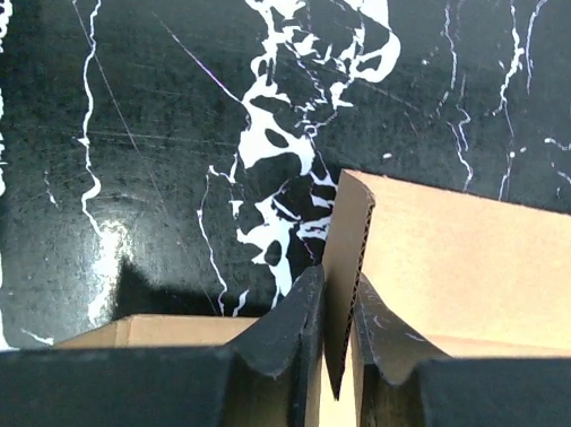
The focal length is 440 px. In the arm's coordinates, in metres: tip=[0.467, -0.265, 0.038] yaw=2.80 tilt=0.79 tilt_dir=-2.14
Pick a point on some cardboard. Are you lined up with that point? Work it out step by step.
Cardboard: pixel (491, 278)
Spot straight below the gripper: (339, 283)
Error right in the image ≈ 0.071 m
Error up in the image ≈ -0.006 m
Image right, in the arm's axes = (cos(yaw), sin(yaw)) = (cos(2.80), sin(2.80)) = (-0.942, 0.335)
Image up, in the arm's axes = (-sin(yaw), cos(yaw)) = (-0.335, -0.942)
Move = error right × image right + error up × image up = 0.071 × (-0.942, 0.335) + (-0.006) × (-0.335, -0.942) = (-0.065, 0.029) m
New position = tip + move = (0.467, -0.265) + (-0.065, 0.029) = (0.402, -0.236) m
Distance to move = √((-0.065)² + 0.029²) = 0.071 m
Lined up (within 0.02 m)? 0.071 ≥ 0.02, so no
